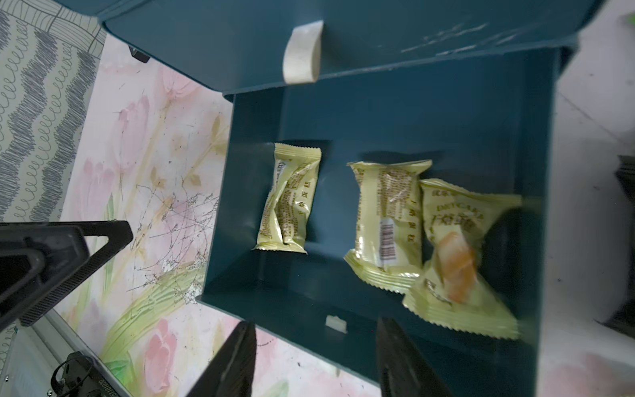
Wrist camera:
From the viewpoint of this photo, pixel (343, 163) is 0.219 m away.
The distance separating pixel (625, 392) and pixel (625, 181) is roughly 0.096 m.
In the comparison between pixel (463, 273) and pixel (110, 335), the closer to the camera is pixel (463, 273).
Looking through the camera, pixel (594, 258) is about 0.147 m away.
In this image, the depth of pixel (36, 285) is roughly 0.108 m.
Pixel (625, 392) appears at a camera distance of 0.139 m.
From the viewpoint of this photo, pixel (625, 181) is 0.128 m away.
